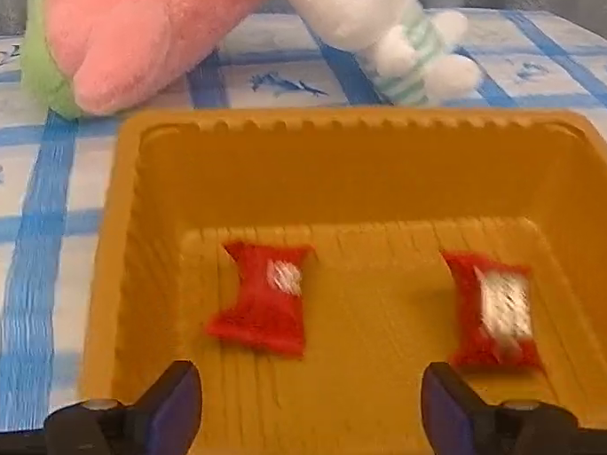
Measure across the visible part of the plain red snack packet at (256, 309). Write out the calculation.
Physical size ≈ 5.3 cm
Edge pixels: (254, 348), (262, 244)
Size in pixels = √((262 - 254)² + (348 - 244)²) = 104 px
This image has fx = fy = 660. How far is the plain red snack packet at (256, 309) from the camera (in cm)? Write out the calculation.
Distance = focal length × physical size / size in pixels = 660 × 5.3 / 104 = 33.6 cm
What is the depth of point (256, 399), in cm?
29.3
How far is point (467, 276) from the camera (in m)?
0.316
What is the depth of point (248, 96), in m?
0.523
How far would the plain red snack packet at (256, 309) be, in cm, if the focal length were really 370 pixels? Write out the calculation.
Distance = focal length × physical size / size in pixels = 370 × 5.3 / 104 = 18.9 cm
